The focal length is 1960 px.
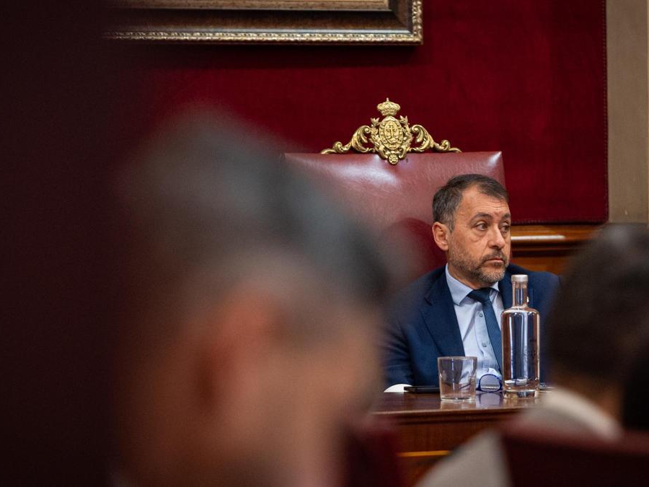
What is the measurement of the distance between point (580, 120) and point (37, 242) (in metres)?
7.49

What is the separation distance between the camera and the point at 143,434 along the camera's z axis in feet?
3.31

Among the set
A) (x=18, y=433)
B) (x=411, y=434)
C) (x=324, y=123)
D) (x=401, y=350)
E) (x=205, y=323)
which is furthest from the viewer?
(x=324, y=123)

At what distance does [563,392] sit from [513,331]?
3.43 m

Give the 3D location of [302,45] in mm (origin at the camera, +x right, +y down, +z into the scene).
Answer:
(-88, -790, 7793)

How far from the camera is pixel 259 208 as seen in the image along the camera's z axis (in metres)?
1.09

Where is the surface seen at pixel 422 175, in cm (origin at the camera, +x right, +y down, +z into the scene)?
(37, -26, 740)

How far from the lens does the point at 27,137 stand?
2.49ft

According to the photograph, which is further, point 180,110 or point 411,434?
point 411,434

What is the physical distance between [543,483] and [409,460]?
3.22 meters

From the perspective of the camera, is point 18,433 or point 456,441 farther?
point 456,441

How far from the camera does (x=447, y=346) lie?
660 centimetres

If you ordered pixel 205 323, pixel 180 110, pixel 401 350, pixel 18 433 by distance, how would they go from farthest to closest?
pixel 401 350 → pixel 180 110 → pixel 205 323 → pixel 18 433

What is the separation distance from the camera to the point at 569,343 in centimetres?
162

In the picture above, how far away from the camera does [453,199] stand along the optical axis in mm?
7217

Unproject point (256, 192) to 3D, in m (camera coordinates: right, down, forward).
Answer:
(-0.04, -0.03, 1.10)

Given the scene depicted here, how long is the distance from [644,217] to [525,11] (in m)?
0.98

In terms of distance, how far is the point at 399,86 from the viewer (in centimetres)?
794

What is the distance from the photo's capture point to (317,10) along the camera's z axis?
305 inches

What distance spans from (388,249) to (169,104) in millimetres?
208

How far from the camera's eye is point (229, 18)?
771 cm

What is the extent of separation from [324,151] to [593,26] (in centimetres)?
139

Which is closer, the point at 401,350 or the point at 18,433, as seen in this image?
the point at 18,433
